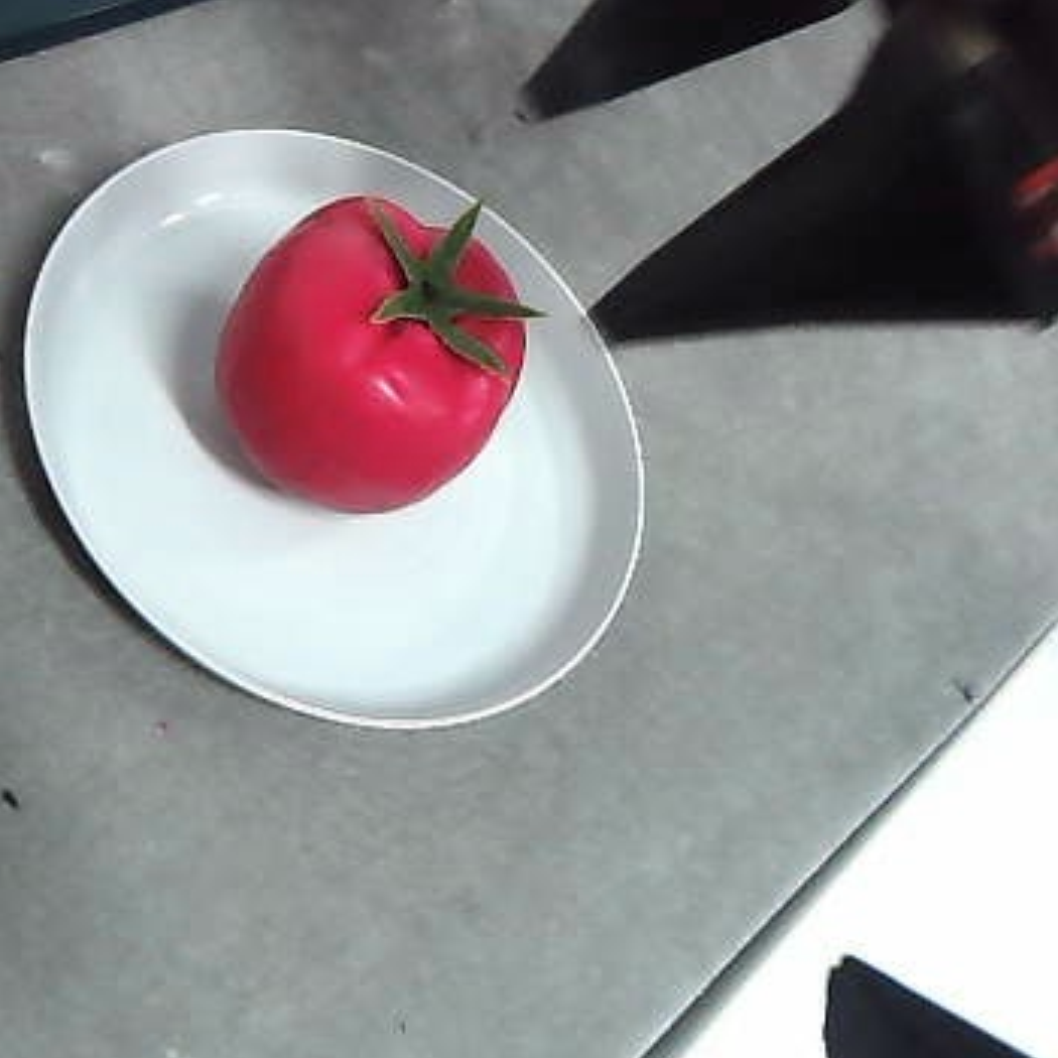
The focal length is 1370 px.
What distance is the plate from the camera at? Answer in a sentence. The camera is separated from the plate by 0.379 m.
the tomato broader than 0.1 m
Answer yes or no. No
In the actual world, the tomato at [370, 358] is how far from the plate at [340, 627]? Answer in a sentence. The Euclidean distance from the tomato to the plate measures 0.077 m.
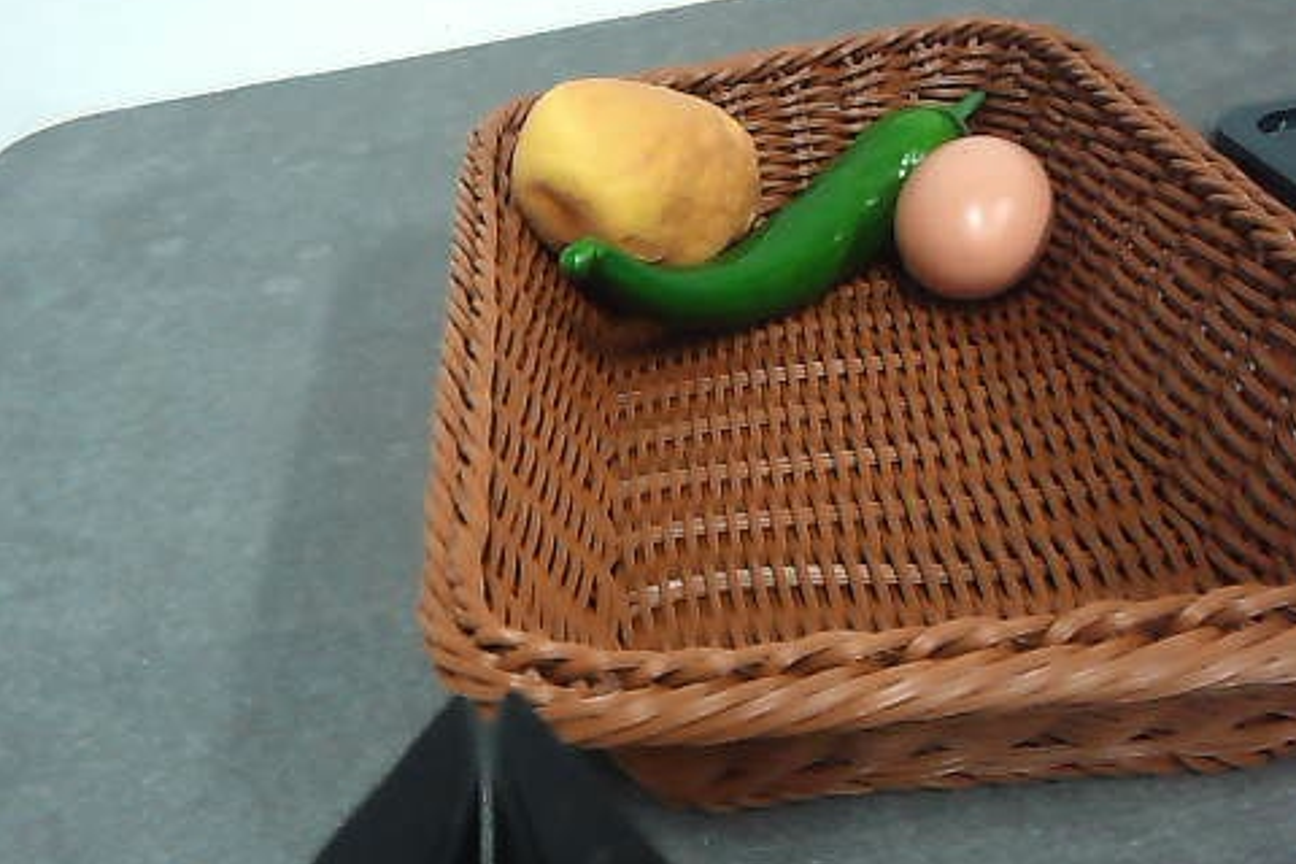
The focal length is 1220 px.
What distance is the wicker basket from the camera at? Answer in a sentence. The camera is separated from the wicker basket by 0.192 m.
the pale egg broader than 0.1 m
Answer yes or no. No
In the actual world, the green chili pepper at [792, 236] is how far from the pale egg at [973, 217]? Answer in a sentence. The Euclidean distance from the green chili pepper to the pale egg measures 0.051 m.
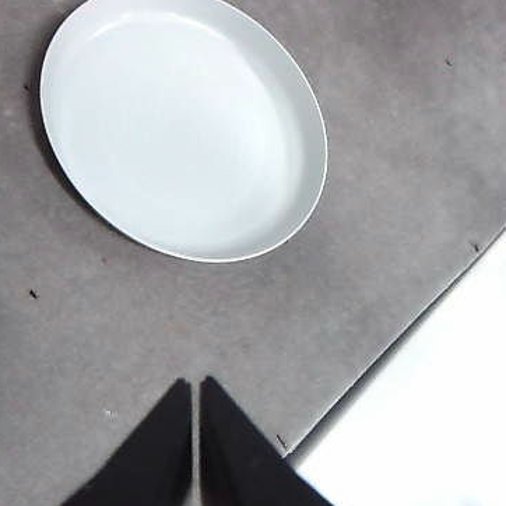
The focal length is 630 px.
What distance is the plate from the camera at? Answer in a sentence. The camera is separated from the plate by 0.400 m.
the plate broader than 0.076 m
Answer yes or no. Yes
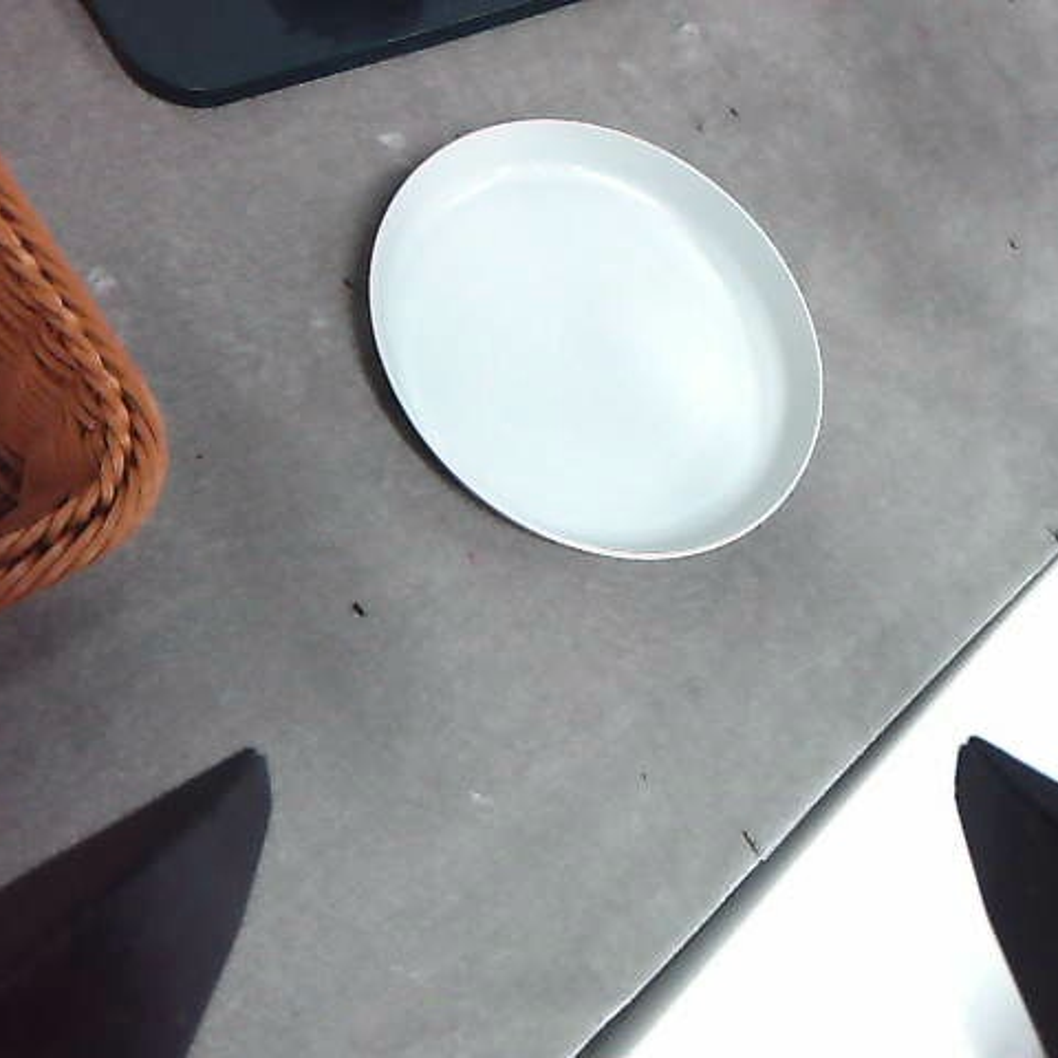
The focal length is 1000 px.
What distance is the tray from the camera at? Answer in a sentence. The camera is separated from the tray by 0.373 m.
